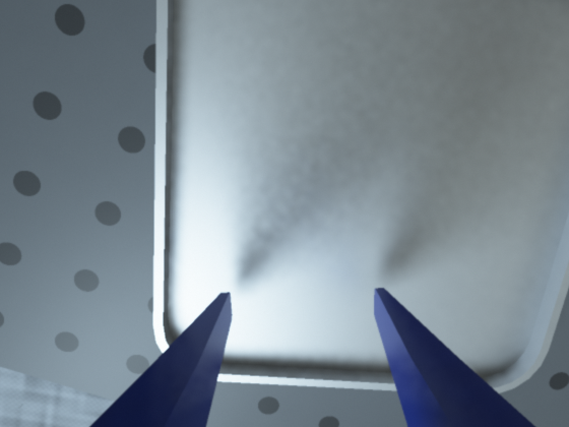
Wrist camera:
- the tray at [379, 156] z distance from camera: 16 centimeters
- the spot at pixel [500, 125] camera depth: 16 centimeters
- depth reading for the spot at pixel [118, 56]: 15 centimeters
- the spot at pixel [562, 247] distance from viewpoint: 17 centimeters
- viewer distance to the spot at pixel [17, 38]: 15 centimeters
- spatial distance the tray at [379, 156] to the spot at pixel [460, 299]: 8 centimeters
